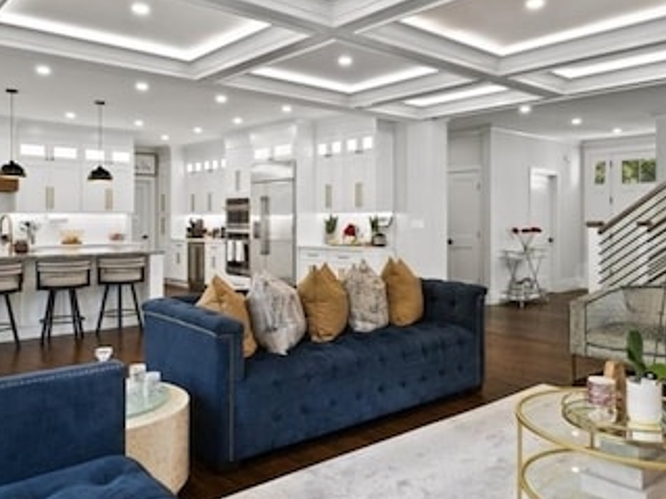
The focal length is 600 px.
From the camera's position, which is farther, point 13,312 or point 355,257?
point 355,257

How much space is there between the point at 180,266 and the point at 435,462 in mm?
8967

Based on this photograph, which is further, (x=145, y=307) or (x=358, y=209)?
(x=358, y=209)

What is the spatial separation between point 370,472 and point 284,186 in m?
6.29

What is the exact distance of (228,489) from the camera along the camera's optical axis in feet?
9.43

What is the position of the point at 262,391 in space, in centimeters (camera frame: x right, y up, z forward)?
(-37, -72, 310)

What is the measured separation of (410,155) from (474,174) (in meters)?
1.78

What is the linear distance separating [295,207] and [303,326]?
17.6 ft

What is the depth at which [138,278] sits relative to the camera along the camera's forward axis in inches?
263

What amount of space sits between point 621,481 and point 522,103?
5007 mm

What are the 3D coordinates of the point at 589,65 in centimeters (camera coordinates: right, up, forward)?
(240, 173, 555)

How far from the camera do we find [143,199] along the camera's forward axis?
12035 mm

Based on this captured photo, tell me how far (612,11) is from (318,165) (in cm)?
481

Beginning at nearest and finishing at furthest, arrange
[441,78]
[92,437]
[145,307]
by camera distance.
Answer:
[92,437]
[145,307]
[441,78]

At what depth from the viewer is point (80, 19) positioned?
4.46 metres

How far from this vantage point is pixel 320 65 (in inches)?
228

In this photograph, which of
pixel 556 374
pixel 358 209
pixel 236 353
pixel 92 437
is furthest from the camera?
pixel 358 209

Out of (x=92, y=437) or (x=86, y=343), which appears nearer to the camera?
(x=92, y=437)

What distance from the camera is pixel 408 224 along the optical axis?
26.5 ft

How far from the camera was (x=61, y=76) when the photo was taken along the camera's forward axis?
19.5ft

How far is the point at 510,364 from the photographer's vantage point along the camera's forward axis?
5317 millimetres

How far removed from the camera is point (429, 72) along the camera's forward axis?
6.05 metres

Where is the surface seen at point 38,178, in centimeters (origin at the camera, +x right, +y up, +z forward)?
(-439, 107, 872)
